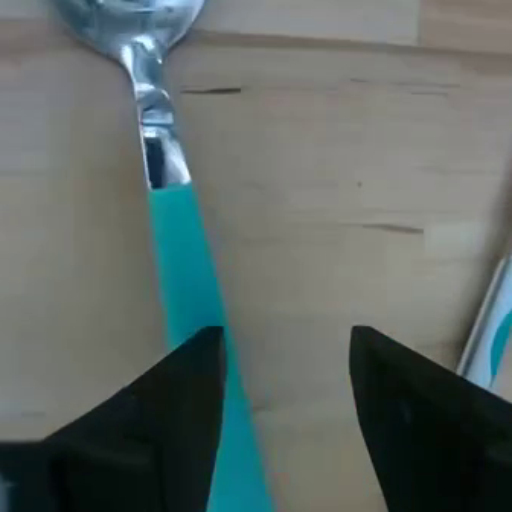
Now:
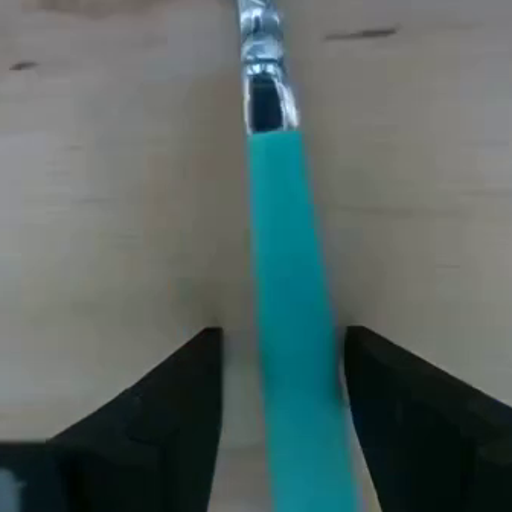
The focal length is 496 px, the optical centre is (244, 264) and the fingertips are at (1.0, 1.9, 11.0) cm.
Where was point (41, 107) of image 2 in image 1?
out of view
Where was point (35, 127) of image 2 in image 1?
out of view
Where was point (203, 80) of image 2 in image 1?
[86, 126]
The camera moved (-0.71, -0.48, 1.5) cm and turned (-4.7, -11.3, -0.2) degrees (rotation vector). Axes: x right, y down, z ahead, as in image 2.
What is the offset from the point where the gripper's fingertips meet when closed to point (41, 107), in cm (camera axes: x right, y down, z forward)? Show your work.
In image 1: out of view, so can't triangulate
Depth: about 9.6 cm
Right of the camera = (x - centre x) * depth / focal length = (41 - 244) * 9.6 / 496 = -3.9 cm
Down from the camera = (y - centre y) * depth / focal length = (107 - 264) * 9.6 / 496 = -3.0 cm
From the fingertips = (right, down, depth) - fingertips = (-3.9, -3.0, 9.6) - (1.0, 1.9, 11.0) = (-4.9, -4.9, -1.4) cm
Between the fingers? no
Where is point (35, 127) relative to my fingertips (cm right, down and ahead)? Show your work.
In image 1: out of view, so can't triangulate
Depth: about 9.7 cm
Right of the camera = (x - centre x) * depth / focal length = (35 - 244) * 9.7 / 496 = -4.1 cm
Down from the camera = (y - centre y) * depth / focal length = (127 - 264) * 9.7 / 496 = -2.7 cm
From the fingertips = (right, down, depth) - fingertips = (-4.1, -2.7, 9.7) - (1.0, 1.9, 11.0) = (-5.1, -4.6, -1.3) cm
Between the fingers? no
